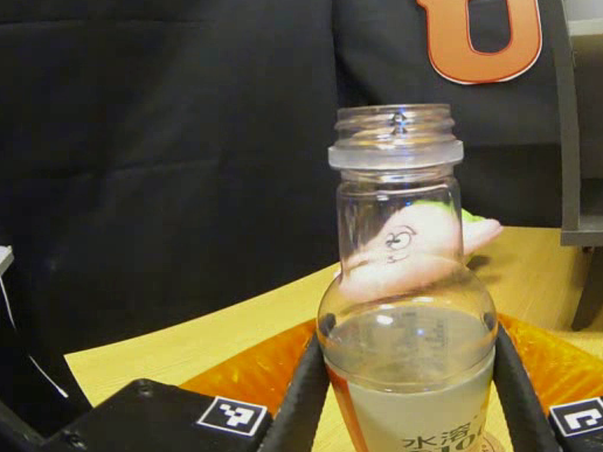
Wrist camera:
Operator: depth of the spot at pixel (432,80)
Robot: around 0.730 m
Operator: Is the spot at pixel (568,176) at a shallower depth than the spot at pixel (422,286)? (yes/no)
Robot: no
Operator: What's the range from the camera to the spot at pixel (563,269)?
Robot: around 0.422 m
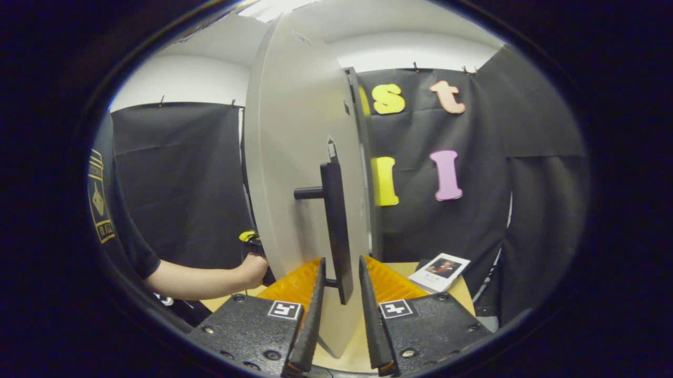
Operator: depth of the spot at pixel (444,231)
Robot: around 0.786 m
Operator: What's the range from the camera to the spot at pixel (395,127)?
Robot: around 0.813 m
